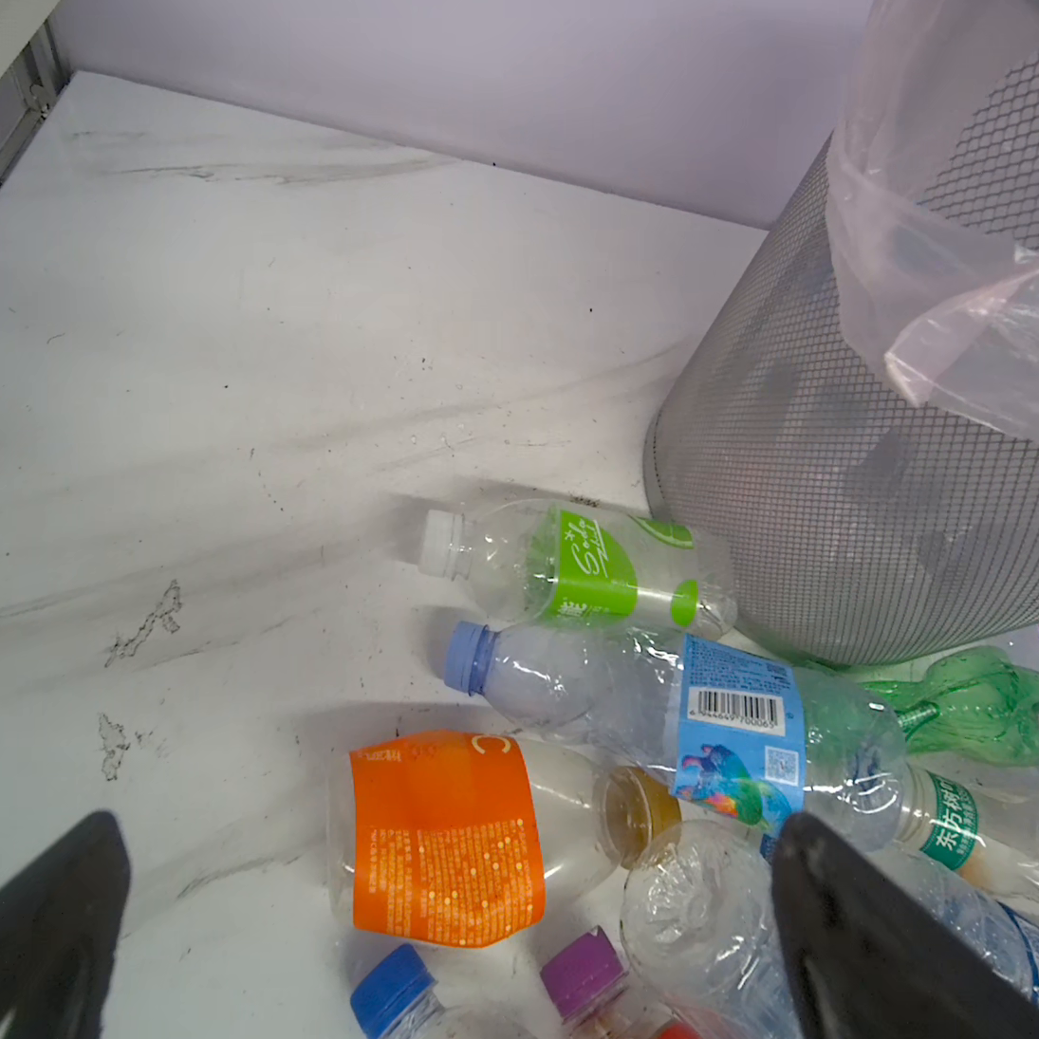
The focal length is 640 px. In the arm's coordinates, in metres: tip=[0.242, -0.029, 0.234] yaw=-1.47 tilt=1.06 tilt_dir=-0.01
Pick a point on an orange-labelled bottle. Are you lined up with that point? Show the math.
Orange-labelled bottle: at (450, 839)
Going straight down, the gripper lands at: (359, 906)
Offset right in the image ≈ 0.034 m
Offset up in the image ≈ 0.022 m
Image right, in the arm's axes = (cos(yaw), sin(yaw)) = (cos(-1.47), sin(-1.47)) = (0.101, -0.995)
Image up, in the arm's axes = (-sin(yaw), cos(yaw)) = (0.995, 0.101)
Move = offset right × image right + offset up × image up = 0.034 × (0.101, -0.995) + 0.022 × (0.995, 0.101) = (0.025, -0.032) m
Goal = tip + move = (0.242, -0.029) + (0.025, -0.032) = (0.267, -0.061) m
Length of the move = √(0.025² + (-0.032)²) = 0.041 m
Lined up (within 0.02 m)? 0.041 ≥ 0.02, so no
